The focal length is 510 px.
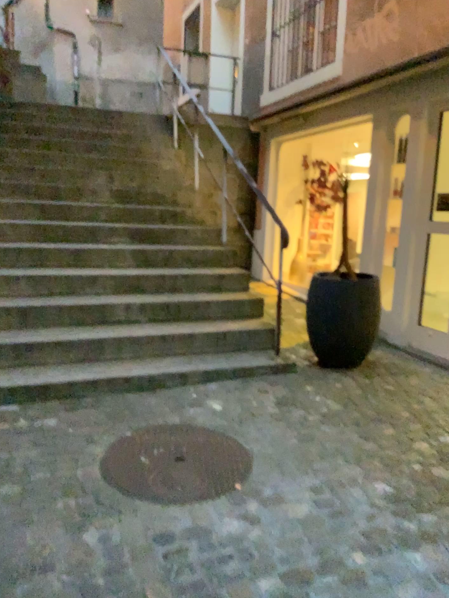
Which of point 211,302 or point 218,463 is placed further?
point 211,302

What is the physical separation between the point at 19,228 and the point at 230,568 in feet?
11.1

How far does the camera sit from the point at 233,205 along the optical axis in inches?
183

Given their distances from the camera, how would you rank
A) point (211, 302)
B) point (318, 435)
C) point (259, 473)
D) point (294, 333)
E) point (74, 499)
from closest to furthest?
point (74, 499)
point (259, 473)
point (318, 435)
point (211, 302)
point (294, 333)

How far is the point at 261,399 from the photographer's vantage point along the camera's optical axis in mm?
3219

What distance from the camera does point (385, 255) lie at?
14.4 feet

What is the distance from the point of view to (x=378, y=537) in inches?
77.3

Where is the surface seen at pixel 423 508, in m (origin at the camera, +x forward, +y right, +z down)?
(2.14, 0.83, 0.87)

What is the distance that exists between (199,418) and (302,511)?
0.96m

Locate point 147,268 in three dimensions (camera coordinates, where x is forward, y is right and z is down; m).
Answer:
(4.22, -0.64, -0.25)

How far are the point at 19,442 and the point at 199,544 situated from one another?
3.90 feet

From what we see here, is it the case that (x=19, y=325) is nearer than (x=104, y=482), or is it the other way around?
(x=104, y=482)

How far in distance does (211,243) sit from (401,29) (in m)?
2.38

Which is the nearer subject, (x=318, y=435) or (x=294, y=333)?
(x=318, y=435)

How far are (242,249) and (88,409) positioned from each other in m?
2.18

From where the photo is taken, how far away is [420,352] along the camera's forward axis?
4179 millimetres

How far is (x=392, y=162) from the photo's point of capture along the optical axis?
440 centimetres

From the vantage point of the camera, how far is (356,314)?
361 cm

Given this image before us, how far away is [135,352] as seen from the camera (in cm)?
356

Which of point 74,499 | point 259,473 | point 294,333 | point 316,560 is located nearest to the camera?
point 316,560

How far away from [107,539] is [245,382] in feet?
5.52

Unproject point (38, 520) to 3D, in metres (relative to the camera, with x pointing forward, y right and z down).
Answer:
(1.99, -0.72, 0.86)

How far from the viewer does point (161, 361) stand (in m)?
3.47
